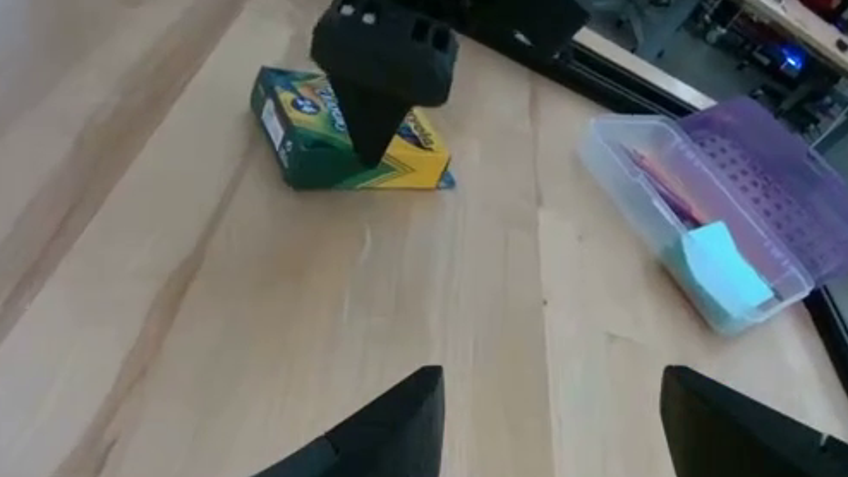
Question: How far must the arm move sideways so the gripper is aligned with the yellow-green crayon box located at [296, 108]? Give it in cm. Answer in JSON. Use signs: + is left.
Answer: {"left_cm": 12.1}

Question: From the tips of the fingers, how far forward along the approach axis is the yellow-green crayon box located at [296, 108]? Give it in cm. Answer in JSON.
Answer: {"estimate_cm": 22.1}

